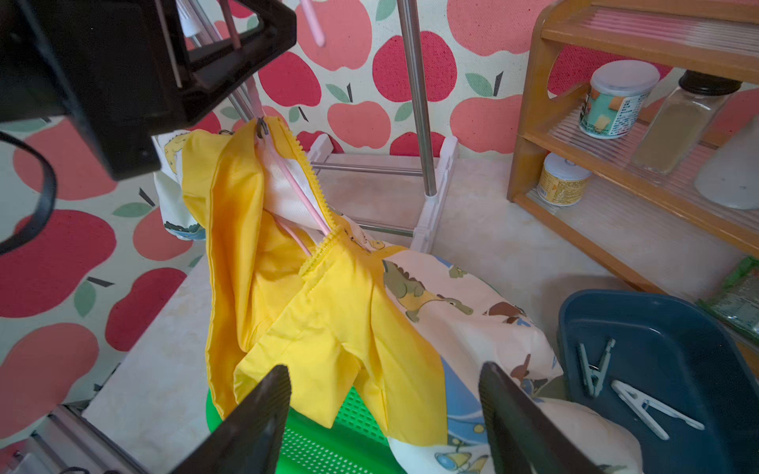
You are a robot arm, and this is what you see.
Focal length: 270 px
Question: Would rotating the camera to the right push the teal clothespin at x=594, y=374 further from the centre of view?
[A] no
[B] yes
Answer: [A] no

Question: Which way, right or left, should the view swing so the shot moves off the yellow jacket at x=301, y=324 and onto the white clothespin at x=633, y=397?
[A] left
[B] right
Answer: [B] right

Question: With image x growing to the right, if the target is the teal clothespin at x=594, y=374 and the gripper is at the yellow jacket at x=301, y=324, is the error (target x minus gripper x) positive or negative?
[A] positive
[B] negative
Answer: [A] positive

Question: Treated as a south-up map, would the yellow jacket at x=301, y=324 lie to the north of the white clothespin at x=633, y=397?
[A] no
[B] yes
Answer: [A] no

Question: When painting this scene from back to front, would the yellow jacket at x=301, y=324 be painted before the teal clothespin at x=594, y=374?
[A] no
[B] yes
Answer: [A] no

